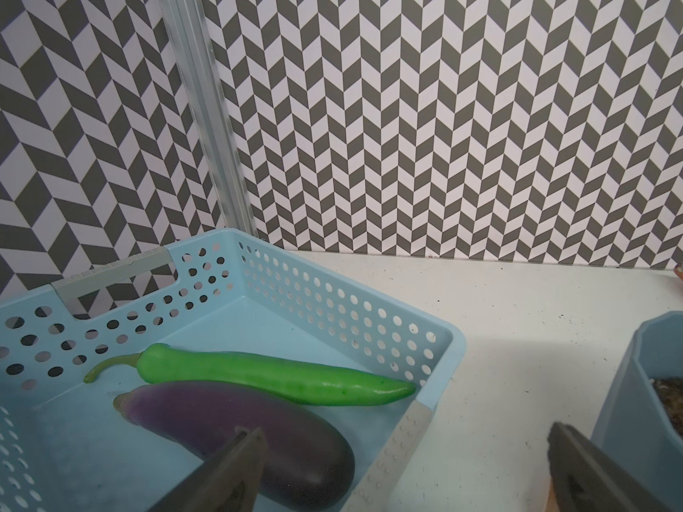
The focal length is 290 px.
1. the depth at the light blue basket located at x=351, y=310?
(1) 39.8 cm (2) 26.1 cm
2
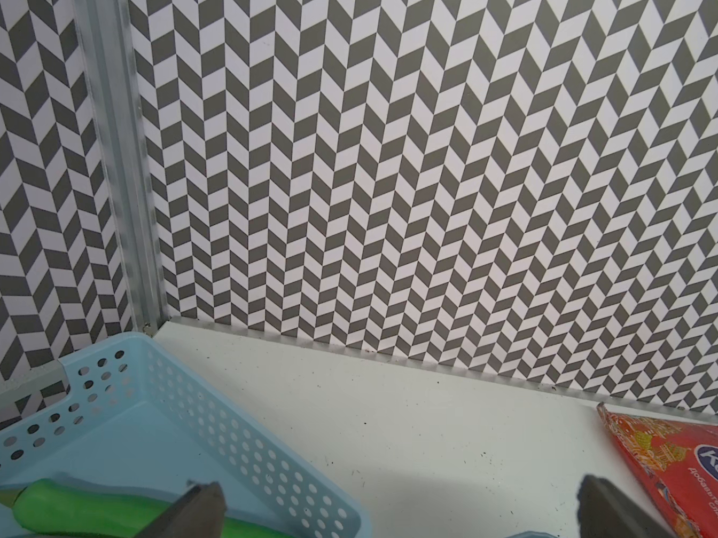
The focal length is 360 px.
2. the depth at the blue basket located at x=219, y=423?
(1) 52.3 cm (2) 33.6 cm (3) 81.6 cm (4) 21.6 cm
2
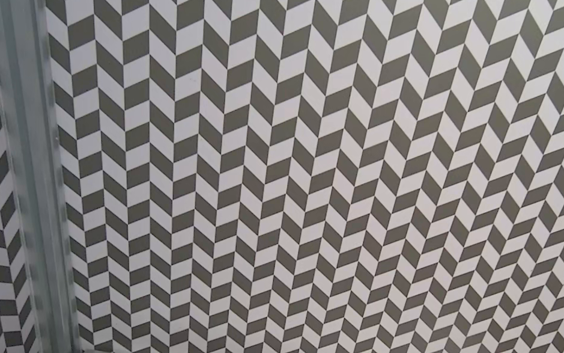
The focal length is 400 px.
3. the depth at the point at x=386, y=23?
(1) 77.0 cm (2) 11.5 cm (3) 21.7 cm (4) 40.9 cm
4
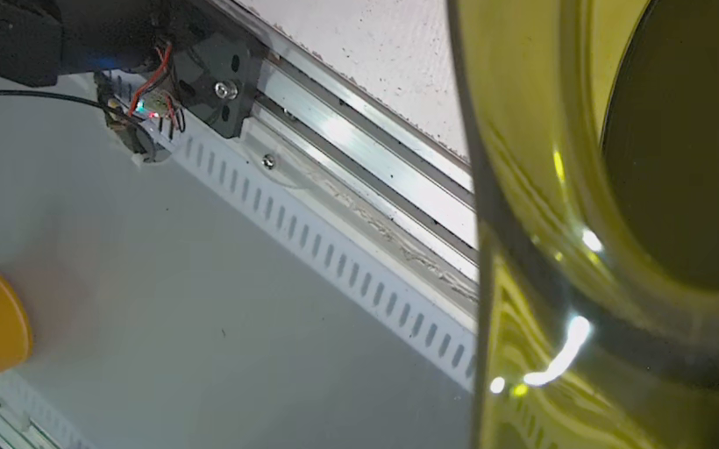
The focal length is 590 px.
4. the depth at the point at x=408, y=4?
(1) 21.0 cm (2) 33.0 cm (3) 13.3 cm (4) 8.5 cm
2
